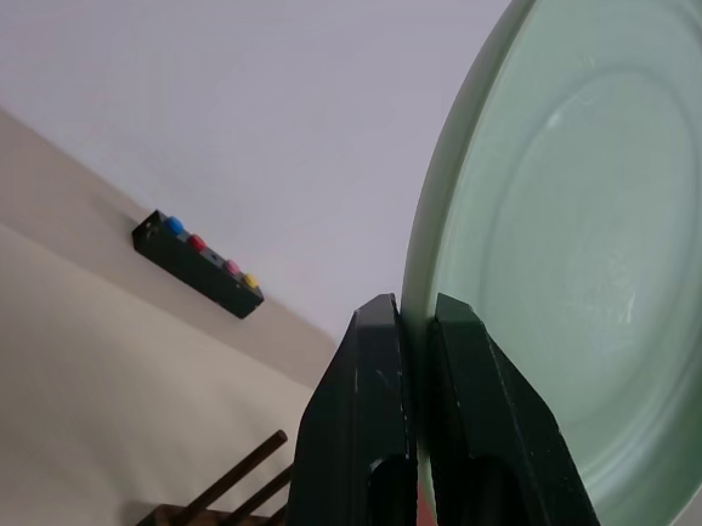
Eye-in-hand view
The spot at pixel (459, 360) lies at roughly 7.1 cm from the camera.
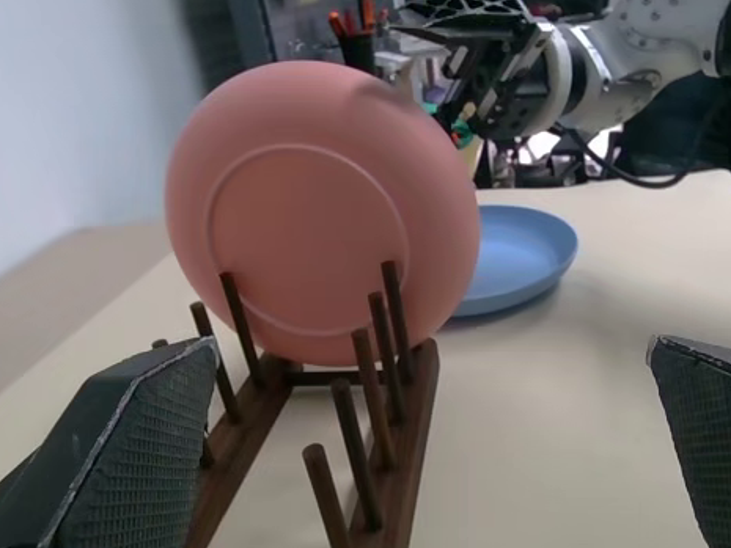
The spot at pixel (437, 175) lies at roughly 32.0 cm from the camera.
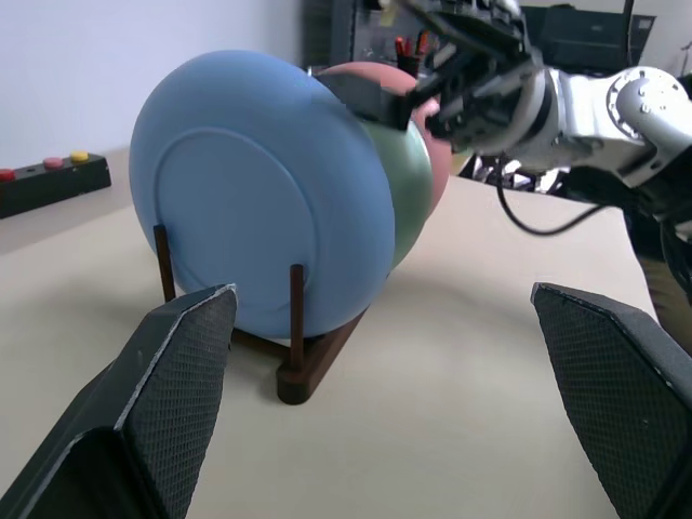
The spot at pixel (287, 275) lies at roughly 24.9 cm from the camera.
